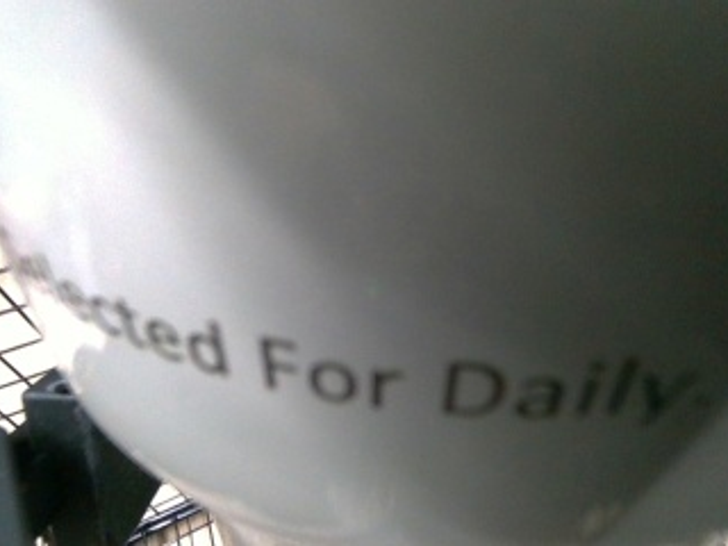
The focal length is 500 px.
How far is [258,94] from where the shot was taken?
0.038 meters

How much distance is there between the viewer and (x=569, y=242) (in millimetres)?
40

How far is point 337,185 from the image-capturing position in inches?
1.56

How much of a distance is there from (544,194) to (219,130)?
26 millimetres

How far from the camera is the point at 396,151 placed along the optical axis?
0.038m

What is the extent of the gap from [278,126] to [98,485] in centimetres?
6.2

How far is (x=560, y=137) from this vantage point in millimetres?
37

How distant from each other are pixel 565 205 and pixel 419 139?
0.042 ft

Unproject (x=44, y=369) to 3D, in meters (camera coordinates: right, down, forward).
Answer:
(-0.190, 0.058, 0.294)

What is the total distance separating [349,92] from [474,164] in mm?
11

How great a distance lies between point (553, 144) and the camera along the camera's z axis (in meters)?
0.038

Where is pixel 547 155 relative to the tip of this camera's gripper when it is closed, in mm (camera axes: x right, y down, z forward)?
(4, -15, -74)

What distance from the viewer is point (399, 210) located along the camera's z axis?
40mm

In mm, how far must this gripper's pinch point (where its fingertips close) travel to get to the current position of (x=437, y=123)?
77

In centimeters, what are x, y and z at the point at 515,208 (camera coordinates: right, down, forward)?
(1.2, -0.5, 3.9)

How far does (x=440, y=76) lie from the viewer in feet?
0.119

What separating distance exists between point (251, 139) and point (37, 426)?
0.058m

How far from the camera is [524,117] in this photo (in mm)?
37

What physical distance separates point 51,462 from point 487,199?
2.80 inches

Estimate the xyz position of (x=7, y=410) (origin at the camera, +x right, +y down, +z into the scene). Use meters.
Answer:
(-0.197, 0.076, 0.273)
